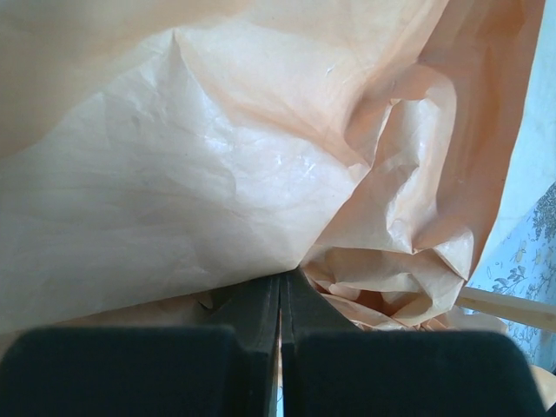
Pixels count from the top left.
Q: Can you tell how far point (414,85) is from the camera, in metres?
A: 0.113 metres.
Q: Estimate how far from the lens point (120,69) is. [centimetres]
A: 7.1 centimetres.
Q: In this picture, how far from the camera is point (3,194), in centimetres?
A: 6.9 centimetres.
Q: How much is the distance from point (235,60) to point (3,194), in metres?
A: 0.053 metres.
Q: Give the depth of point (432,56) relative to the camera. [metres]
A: 0.122 metres.
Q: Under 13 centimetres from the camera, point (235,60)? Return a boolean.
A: True
